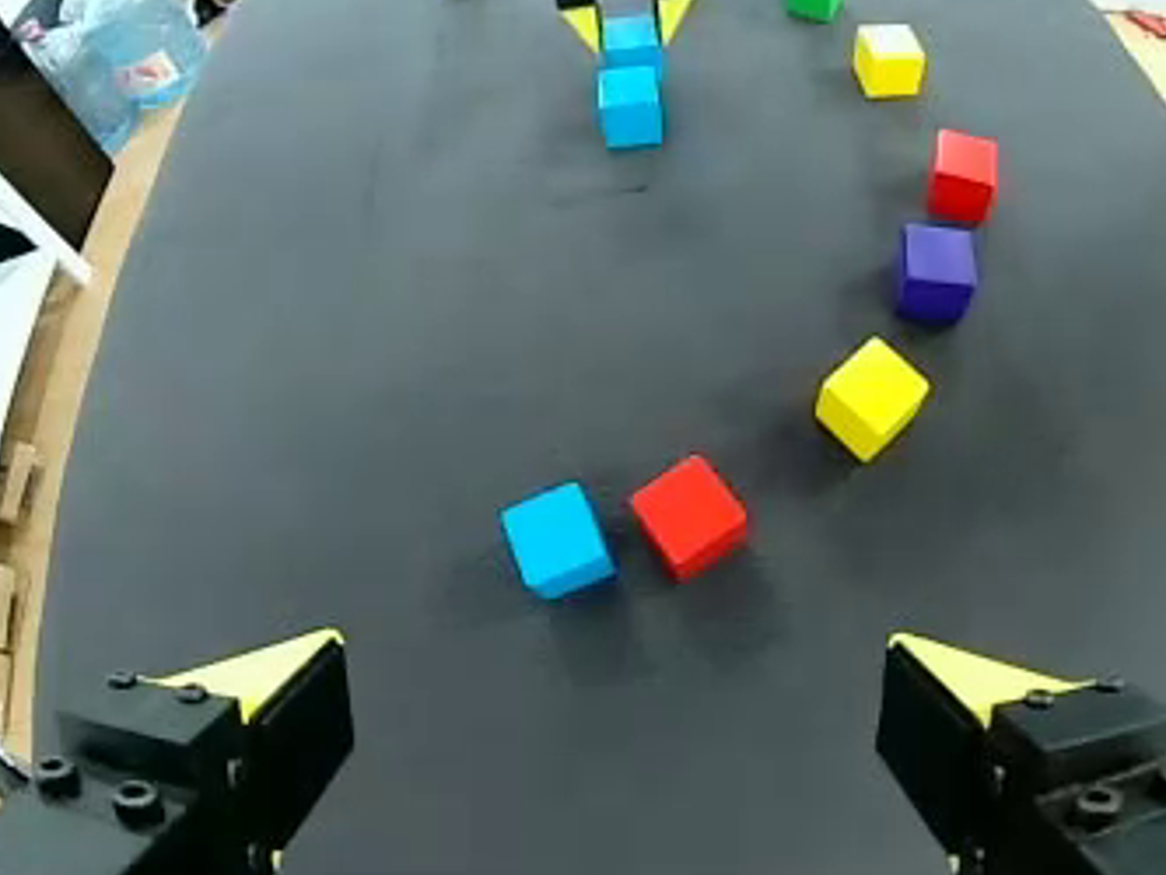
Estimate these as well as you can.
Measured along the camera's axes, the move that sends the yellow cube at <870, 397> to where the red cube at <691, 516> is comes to 2.7 inches left, 1.6 inches down and 0.4 inches back.
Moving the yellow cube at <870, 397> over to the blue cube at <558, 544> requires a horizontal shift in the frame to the left.
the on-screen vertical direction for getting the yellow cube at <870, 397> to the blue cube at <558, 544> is down
